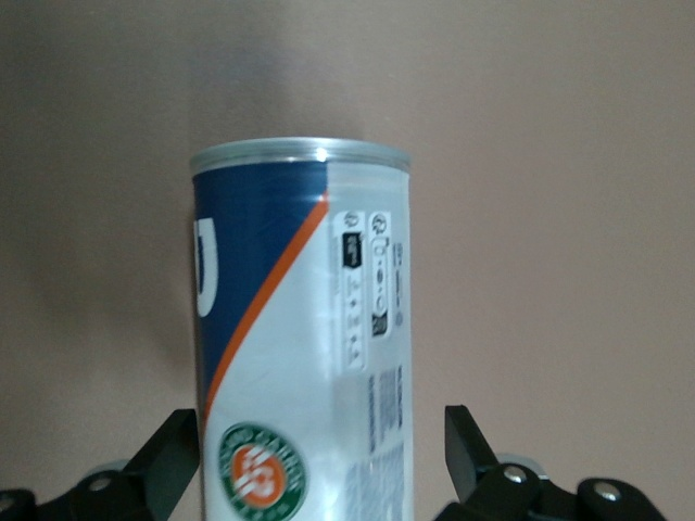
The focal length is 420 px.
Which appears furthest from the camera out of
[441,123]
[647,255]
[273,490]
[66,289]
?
[647,255]

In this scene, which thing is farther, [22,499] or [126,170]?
[126,170]

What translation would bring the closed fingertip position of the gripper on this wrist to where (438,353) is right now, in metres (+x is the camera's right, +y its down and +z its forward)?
(0.055, -0.014, 0.045)

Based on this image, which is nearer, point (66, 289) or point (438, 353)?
point (66, 289)

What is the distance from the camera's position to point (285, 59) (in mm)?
183

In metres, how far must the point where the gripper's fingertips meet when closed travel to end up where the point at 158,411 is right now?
0.071

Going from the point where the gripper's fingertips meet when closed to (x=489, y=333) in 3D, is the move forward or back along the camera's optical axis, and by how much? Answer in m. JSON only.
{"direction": "forward", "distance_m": 0.052}

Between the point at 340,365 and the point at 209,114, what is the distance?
121 mm

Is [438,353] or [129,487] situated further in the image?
[438,353]

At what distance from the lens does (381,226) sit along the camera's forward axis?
0.129m

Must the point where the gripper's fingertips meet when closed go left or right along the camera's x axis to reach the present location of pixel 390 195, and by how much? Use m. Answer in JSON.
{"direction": "right", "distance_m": 0.024}

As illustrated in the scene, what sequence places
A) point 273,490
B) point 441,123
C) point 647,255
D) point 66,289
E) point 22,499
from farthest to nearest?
point 647,255, point 441,123, point 66,289, point 273,490, point 22,499

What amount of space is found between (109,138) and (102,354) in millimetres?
87

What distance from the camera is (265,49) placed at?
0.181 meters

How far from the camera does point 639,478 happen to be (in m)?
0.245

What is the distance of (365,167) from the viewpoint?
0.125m

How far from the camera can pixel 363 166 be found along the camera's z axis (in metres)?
0.124

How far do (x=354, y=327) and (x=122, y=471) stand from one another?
74 millimetres

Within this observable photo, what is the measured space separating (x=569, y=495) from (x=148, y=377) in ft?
0.511

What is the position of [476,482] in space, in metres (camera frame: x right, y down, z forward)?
(0.034, 0.059, 0.112)

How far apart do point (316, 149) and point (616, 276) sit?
7.94 inches

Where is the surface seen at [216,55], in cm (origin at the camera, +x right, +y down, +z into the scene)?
(-5.6, -8.7, 17.6)

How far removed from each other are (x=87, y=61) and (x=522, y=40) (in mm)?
201

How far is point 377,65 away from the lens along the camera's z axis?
194 millimetres

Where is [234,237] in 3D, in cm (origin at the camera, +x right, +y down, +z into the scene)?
(-3.3, -0.7, 12.0)

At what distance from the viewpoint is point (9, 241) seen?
0.159 meters

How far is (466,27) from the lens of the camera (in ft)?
0.673
